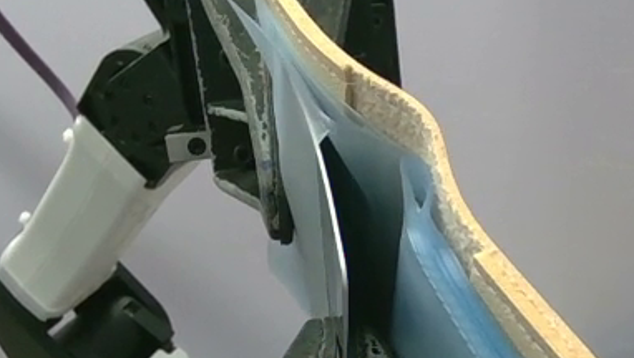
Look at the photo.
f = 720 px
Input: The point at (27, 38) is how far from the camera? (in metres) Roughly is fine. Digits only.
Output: 0.72
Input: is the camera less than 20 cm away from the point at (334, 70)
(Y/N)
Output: Y
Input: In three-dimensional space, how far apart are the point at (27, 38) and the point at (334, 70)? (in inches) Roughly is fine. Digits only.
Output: 27
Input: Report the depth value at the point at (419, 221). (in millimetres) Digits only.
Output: 106
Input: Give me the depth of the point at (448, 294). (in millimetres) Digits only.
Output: 97
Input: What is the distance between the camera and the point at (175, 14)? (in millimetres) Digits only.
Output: 234
